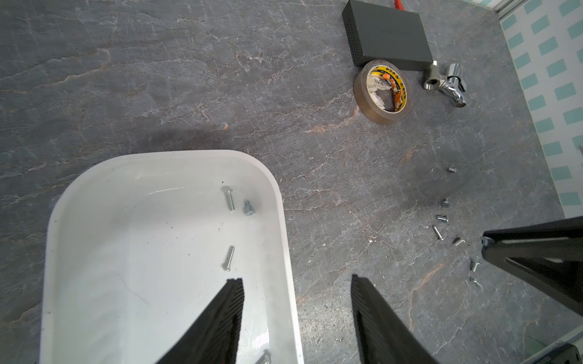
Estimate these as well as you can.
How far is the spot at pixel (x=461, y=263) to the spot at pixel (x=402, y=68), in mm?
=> 326
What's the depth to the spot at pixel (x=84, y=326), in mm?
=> 150
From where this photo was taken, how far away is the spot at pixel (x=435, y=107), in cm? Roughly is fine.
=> 38
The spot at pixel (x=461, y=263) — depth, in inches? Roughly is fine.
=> 13
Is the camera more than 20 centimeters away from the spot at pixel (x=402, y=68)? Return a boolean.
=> true
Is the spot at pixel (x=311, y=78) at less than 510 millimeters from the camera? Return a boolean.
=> true
